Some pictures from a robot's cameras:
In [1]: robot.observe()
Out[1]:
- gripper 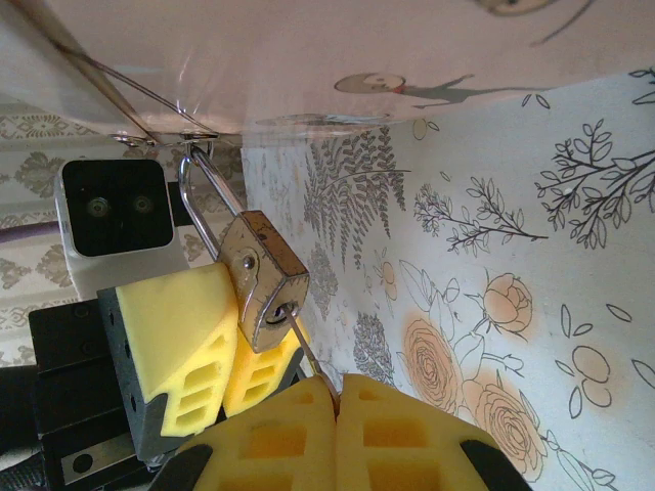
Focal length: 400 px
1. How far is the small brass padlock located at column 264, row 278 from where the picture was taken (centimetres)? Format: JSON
{"result_cm": 9.6}
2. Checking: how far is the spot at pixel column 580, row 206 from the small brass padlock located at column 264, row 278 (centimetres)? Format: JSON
{"result_cm": 7.2}
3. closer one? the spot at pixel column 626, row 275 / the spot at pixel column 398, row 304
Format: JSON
{"result": "spot at pixel column 626, row 275"}
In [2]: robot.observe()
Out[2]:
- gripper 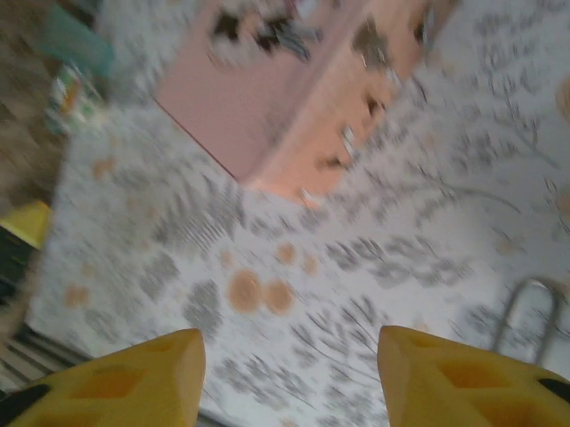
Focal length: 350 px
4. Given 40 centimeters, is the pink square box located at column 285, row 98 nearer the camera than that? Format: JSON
{"result": true}
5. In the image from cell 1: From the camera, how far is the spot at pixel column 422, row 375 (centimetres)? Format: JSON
{"result_cm": 16.2}
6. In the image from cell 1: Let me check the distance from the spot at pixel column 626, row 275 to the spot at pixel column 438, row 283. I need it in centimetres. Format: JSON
{"result_cm": 6.8}
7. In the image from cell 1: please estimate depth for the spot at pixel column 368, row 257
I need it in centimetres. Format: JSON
{"result_cm": 19.7}
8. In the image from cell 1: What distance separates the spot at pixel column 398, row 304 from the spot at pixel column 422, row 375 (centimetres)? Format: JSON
{"result_cm": 3.1}
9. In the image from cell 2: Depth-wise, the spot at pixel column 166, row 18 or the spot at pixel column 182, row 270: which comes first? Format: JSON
{"result": "spot at pixel column 182, row 270"}
